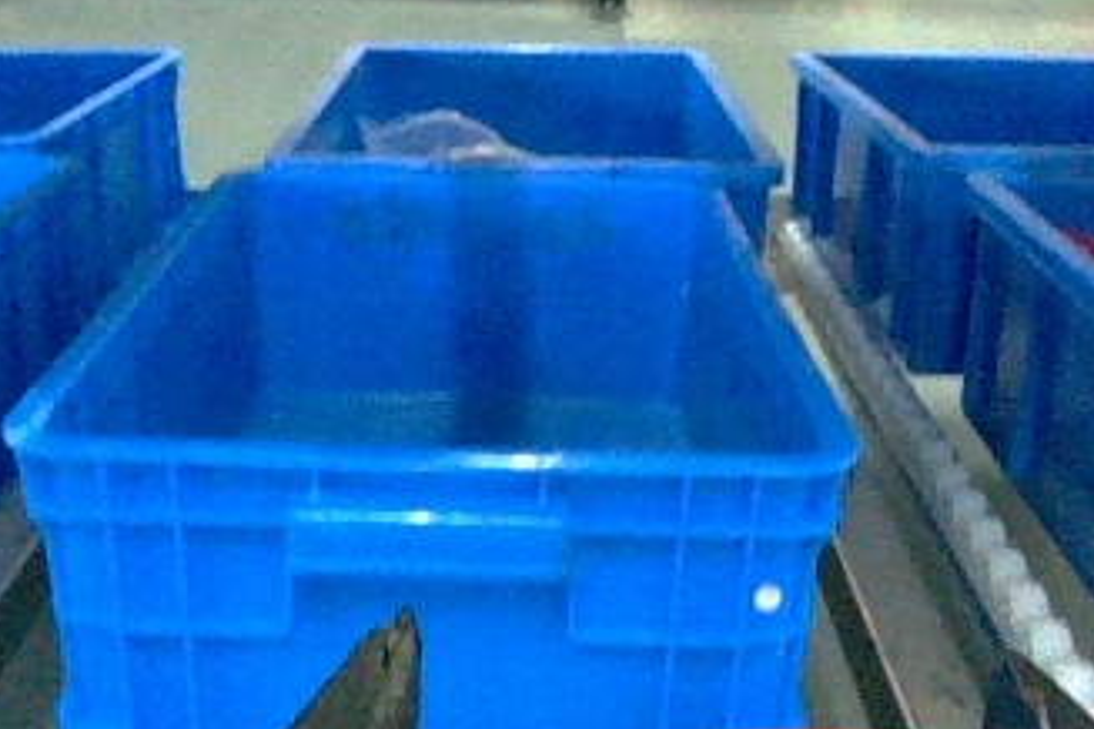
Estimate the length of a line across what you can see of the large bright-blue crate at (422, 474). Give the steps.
Physical size ≈ 30.3 cm
Opposite edges: (26, 484), (852, 464)
Size in the image = √((852 - 26)² + (484 - 464)²) = 826 px
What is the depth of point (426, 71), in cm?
129.4
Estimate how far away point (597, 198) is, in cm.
87.9
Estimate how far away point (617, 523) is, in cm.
49.5
